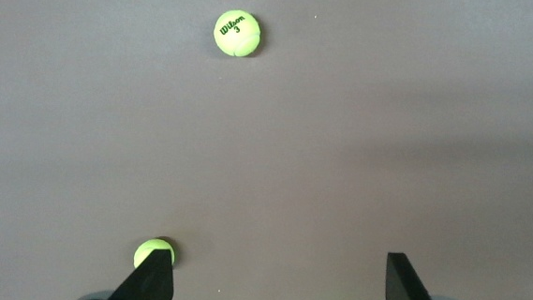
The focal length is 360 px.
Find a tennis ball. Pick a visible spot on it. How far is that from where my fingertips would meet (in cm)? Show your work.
Where the fingertips would meet: at (279, 272), depth ≈ 16.4 cm
Tennis ball: at (236, 28), depth ≈ 52.4 cm
Ahead = object depth − fingertip depth = 52.4 − 16.4 = 36.0 cm
Right of the fingertips ≈ -8.5 cm
Down from the fingertips ≈ -21.6 cm
Distance = √(ahead² + right² + down²) = √(36.0² + (-8.5)² + (-21.6)²) = 42.8 cm
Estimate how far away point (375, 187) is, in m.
0.636
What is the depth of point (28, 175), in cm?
64.7
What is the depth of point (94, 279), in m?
0.691
